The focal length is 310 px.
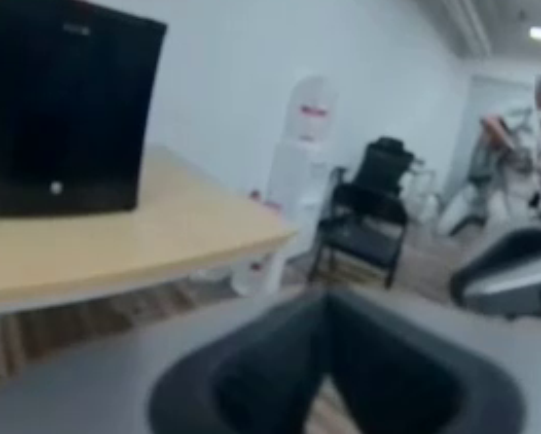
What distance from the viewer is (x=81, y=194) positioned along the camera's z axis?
0.70m

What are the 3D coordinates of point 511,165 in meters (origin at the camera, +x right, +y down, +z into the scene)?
(1.433, -0.239, 1.512)

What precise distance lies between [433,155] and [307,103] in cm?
328.5

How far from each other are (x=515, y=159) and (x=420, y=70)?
8.032ft

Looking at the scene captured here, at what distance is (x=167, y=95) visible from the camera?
4.928 feet

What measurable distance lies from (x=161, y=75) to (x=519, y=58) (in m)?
5.51

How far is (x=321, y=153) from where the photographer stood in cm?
212.7

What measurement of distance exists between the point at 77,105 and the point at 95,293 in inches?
15.12

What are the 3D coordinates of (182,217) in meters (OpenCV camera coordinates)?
(-0.245, 0.004, 0.874)

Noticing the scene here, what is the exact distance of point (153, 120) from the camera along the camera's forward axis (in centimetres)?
150.8

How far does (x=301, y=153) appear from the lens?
2.06 m

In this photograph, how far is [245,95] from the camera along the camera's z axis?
6.010 ft

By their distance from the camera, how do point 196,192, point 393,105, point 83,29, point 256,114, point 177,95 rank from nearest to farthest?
point 83,29
point 196,192
point 177,95
point 256,114
point 393,105

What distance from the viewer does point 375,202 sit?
1.64 metres

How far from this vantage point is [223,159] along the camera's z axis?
1.92 metres

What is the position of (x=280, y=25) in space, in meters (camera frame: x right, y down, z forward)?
(0.038, -1.238, 1.766)

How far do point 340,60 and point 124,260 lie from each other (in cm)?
233.2

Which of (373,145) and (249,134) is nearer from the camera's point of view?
(249,134)

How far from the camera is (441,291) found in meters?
2.23

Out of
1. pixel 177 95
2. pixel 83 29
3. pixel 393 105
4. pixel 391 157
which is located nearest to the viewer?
pixel 83 29

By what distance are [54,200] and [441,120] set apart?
4.98 meters

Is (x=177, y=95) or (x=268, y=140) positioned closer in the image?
(x=177, y=95)

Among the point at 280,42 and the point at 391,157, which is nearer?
the point at 280,42
